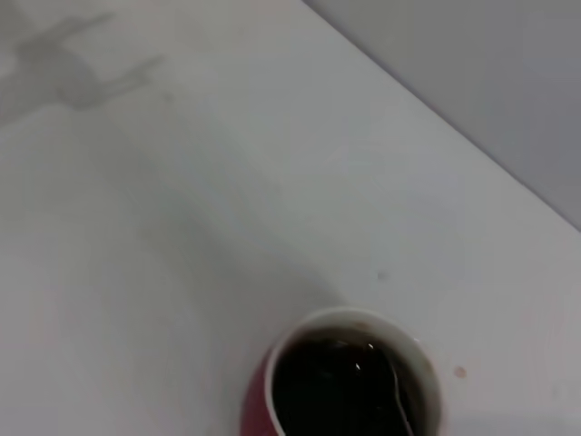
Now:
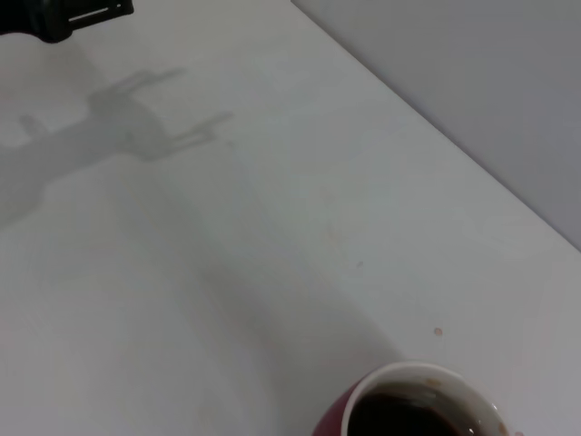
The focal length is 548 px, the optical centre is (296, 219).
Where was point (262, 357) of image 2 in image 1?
[203, 308]
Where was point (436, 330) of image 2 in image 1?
[378, 273]
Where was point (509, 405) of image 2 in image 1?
[449, 343]
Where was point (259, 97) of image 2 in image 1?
[198, 42]
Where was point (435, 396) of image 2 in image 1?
[365, 338]
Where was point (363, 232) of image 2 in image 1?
[307, 180]
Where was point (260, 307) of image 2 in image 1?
[200, 259]
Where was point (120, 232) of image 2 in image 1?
[51, 189]
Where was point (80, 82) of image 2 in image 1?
[6, 32]
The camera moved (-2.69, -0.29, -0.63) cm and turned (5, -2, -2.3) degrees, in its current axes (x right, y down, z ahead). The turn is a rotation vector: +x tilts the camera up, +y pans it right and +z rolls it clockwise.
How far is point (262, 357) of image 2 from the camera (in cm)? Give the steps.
In image 1: (203, 308)
Lens distortion: small
With the camera's turn undone = (203, 308) rotated by (-5, 2, 2.3) degrees = (217, 354)
Shift in x = 217 - 262 = -45 px
Pixels from centre = 217 - 296 = -79 px
Depth = (focal length * move right - pixels from centre * move ahead) / shift = (548 * (-2.69) - (-79) * (-0.63)) / (-45) = (-1474.12 - 49.77) / (-45) = -1523.89 / (-45) = 33.9 cm
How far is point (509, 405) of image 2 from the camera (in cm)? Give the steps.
In image 1: (449, 343)
Lens distortion: small
With the camera's turn undone = (449, 343) rotated by (-5, 2, 2.3) degrees = (468, 403)
Shift in x = 468 - 509 = -41 px
Pixels from centre = 468 - 296 = 172 px
Depth = (focal length * move right - pixels from centre * move ahead) / shift = (548 * (-2.69) - 172 * (-0.63)) / (-41) = (-1474.12 - (-108.36)) / (-41) = -1365.76 / (-41) = 33.3 cm
